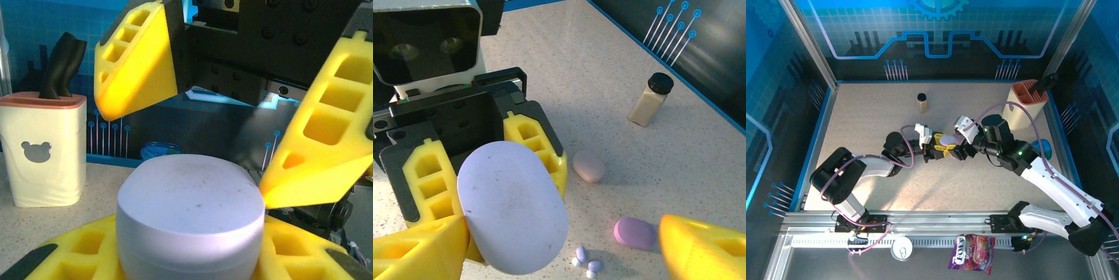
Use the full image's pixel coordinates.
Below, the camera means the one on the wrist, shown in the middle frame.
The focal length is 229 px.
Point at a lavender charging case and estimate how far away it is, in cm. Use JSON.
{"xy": [513, 207], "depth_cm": 9.2}
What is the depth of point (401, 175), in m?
0.101
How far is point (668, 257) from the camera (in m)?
0.087
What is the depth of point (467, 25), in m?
0.097
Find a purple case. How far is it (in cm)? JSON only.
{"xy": [635, 231], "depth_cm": 32.9}
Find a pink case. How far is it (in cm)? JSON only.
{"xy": [589, 165], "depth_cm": 38.0}
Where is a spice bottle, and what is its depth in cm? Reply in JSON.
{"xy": [652, 99], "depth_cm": 41.2}
